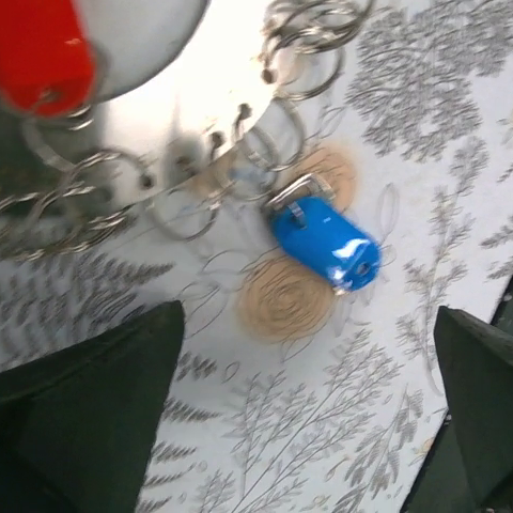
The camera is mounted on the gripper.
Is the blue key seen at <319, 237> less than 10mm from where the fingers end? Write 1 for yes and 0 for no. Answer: 0
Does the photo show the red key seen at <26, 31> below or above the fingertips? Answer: above
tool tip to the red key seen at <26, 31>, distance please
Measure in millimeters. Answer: 104
